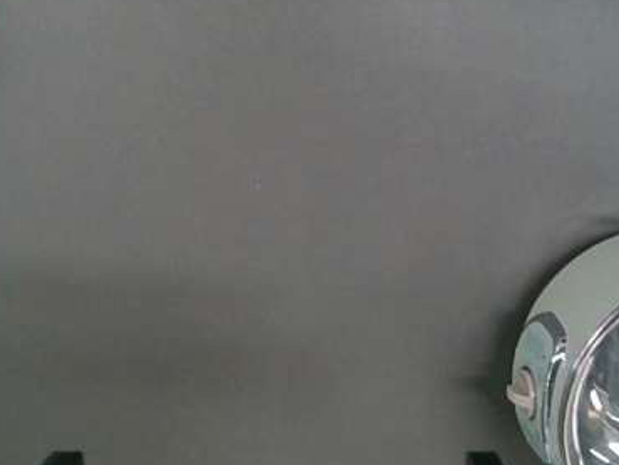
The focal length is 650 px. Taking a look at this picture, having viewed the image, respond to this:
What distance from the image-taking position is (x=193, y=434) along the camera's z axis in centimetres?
62.8

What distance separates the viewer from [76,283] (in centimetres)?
60.5

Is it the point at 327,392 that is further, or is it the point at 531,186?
the point at 327,392

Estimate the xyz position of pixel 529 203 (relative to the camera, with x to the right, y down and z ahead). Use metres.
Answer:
(0.194, -0.026, 0.572)

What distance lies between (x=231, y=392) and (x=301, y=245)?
160 mm

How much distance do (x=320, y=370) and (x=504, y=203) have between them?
22.8cm

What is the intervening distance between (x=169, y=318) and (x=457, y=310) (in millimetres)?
267

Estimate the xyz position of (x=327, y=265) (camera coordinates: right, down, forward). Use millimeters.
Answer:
(16, 30, 591)

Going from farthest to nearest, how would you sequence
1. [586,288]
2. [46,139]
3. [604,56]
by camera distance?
[46,139] → [604,56] → [586,288]

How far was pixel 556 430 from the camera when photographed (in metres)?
0.475

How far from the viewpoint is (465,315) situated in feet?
1.947

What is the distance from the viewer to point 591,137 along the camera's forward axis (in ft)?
1.832

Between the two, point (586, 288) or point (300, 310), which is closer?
point (586, 288)

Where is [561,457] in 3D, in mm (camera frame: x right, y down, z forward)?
(187, 168, 477)

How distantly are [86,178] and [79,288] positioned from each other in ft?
0.344

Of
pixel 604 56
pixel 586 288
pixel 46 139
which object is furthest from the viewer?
pixel 46 139

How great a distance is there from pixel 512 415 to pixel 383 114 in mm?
308

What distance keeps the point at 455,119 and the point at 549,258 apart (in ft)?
0.495

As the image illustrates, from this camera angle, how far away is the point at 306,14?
0.550m

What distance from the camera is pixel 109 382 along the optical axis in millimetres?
622

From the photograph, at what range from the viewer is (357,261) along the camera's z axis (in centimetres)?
58.9

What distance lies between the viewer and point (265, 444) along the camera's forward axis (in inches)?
24.67
